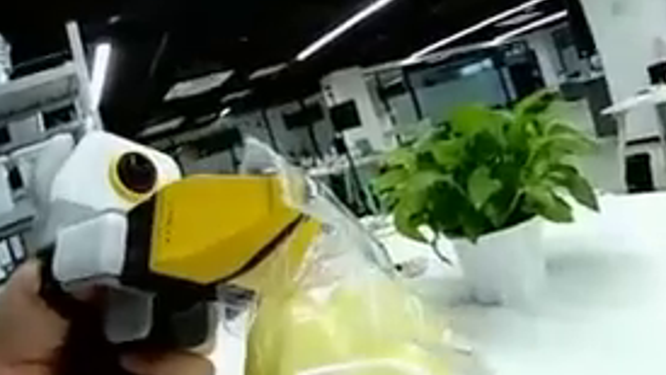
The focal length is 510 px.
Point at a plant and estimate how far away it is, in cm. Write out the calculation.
Location: (490, 168)
Endpoints: (472, 104), (496, 230)
Apparent span = sqrt((496 - 472)^2 + (230 - 104)^2) = 128 px
Actual span: about 18.8 cm
Depth = focal length * actual span / apparent span = 510 * 18.8 / 128 = 74.9 cm
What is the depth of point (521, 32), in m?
4.984
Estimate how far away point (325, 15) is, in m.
4.918
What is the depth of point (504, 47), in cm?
500.0
